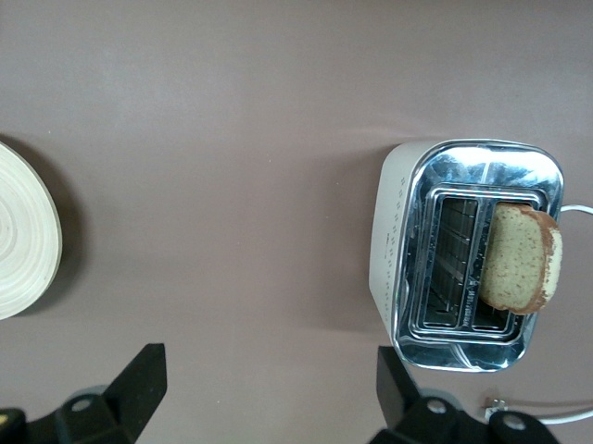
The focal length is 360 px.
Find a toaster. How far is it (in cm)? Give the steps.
Position in the image: (441, 189)
Edge pixels: (444, 369), (477, 140)
Size in pixels = √((477 - 444)² + (369 - 140)²) = 231 px
Real size ≈ 24.3 cm
Distance from the camera = focal length · real size / size in pixels = 360 · 24.3 / 231 = 37.9 cm
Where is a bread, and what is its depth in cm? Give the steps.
Position in the image: (523, 253)
Edge pixels: (513, 312), (532, 208)
Size in pixels = √((532 - 513)² + (312 - 208)²) = 106 px
Real size ≈ 10.2 cm
Distance from the camera = focal length · real size / size in pixels = 360 · 10.2 / 106 = 34.6 cm
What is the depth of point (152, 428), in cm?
63.2
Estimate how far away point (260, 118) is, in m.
0.515
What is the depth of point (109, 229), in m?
0.556
